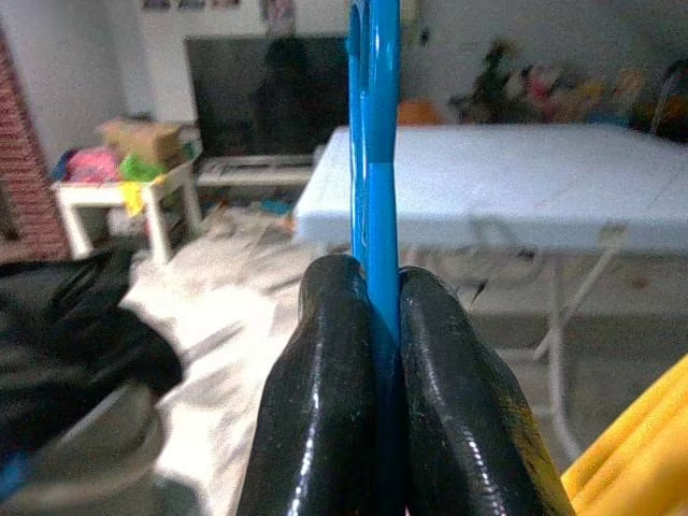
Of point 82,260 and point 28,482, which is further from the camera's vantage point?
point 82,260

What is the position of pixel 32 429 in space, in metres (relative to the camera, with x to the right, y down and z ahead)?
(-0.283, 0.156, 0.391)

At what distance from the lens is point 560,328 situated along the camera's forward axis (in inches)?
39.61

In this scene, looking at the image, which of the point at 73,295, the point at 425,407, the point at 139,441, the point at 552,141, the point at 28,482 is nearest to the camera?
the point at 425,407

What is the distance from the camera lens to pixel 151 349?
51.2 cm

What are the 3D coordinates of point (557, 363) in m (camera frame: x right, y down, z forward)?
(0.492, 0.249, 1.003)

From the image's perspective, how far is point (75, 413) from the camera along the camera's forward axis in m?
0.428

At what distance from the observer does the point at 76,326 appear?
0.456m

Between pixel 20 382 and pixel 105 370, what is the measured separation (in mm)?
80

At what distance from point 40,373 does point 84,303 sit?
8.3cm

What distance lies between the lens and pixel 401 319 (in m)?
0.076

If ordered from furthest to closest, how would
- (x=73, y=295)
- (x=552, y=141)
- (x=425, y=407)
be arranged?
(x=552, y=141)
(x=73, y=295)
(x=425, y=407)

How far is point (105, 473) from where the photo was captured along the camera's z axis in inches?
18.15

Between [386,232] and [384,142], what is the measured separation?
0.063 ft

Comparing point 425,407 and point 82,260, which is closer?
point 425,407

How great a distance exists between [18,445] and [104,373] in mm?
92

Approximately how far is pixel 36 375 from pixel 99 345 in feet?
0.230

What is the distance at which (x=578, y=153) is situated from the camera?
2.805 feet

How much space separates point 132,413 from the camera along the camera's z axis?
1.632 ft

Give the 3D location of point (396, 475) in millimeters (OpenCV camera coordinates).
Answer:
(8, 33, 65)

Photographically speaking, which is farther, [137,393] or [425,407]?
[137,393]

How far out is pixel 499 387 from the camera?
0.198 ft
